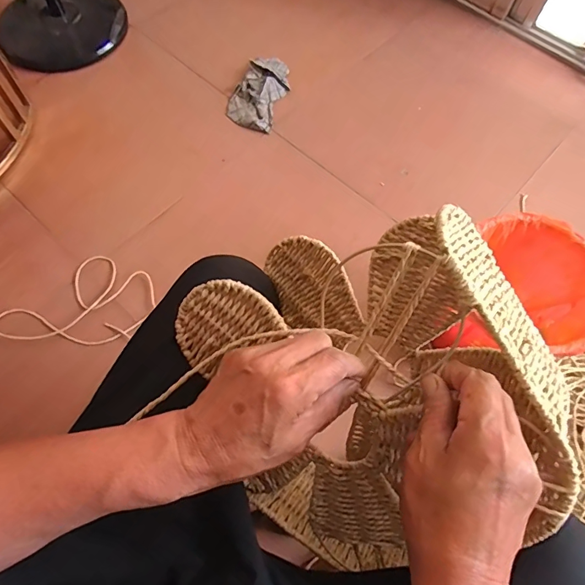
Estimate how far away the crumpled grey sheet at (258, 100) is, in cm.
120.0
